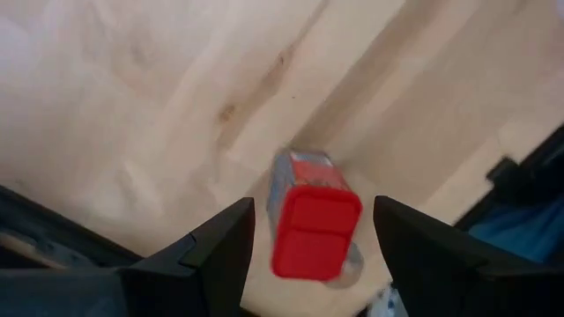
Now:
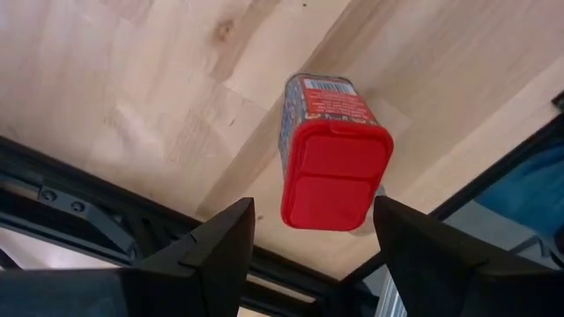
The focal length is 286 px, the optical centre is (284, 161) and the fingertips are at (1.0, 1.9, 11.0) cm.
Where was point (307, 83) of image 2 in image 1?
[294, 156]
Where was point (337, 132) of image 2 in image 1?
[319, 195]
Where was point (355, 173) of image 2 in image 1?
[333, 228]
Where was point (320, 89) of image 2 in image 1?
[304, 161]
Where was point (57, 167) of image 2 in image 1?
[59, 221]
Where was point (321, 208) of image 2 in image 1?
[305, 258]
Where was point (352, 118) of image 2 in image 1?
[330, 184]
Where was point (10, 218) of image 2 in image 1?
out of view
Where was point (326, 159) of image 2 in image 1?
[309, 217]
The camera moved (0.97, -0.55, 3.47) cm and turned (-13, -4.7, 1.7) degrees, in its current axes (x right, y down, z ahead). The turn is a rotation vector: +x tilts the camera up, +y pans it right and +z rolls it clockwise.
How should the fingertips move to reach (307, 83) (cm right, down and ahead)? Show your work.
Match in image 1: (294, 156)
Lens distortion: small
With the camera's turn undone = (294, 156) rotated by (13, 4.7, -1.7) degrees = (317, 89)
Parallax in x = 317 − 307 = 10 px
Pixels from centre = 317 − 284 = 33 px
Depth = (focal length × move right − pixels from centre × move ahead) / parallax = (286 × 0.97 − 33 × 3.47) / 10 = (277.42 − 114.51) / 10 = 162.91 / 10 = 16.3 cm
Right of the camera = (x − centre x) × depth / focal length = (307 − 284) × 16.3 / 286 = 1.3 cm
Down from the camera = (y − centre y) × depth / focal length = (83 − 161) × 16.3 / 286 = -4.4 cm
From the fingertips = (right, down, depth) − fingertips = (1.3, -4.4, 16.3) − (1.0, 1.9, 11.0) = (0.3, -6.3, 5.3) cm
If I closed now, would that point be between the fingertips? no
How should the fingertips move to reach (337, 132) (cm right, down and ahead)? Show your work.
Match in image 1: (319, 195)
Lens distortion: small
With the camera's turn undone = (319, 195) rotated by (13, 4.7, -1.7) degrees = (343, 128)
Parallax in x = 343 − 337 = 6 px, too small to triangulate
Depth by eye ≈ 12.6 cm
Right of the camera = (x − centre x) × depth / focal length = (337 − 284) × 12.6 / 286 = 2.3 cm
Down from the camera = (y − centre y) × depth / focal length = (132 − 161) × 12.6 / 286 = -1.3 cm
From the fingertips = (right, down, depth) − fingertips = (2.3, -1.3, 12.6) − (1.0, 1.9, 11.0) = (1.3, -3.2, 1.6) cm
If I closed now, would that point be between the fingertips? no
